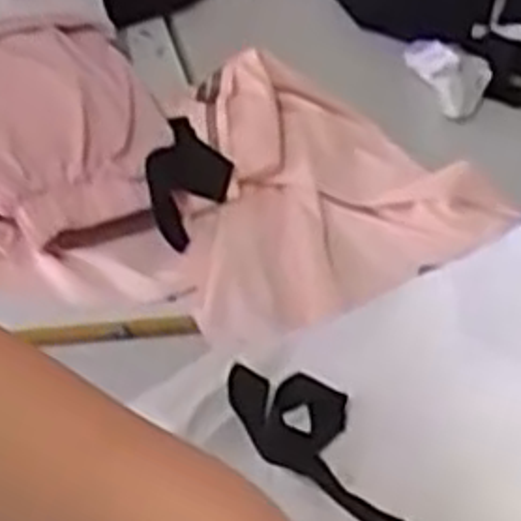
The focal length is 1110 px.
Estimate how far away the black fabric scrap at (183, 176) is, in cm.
69.0
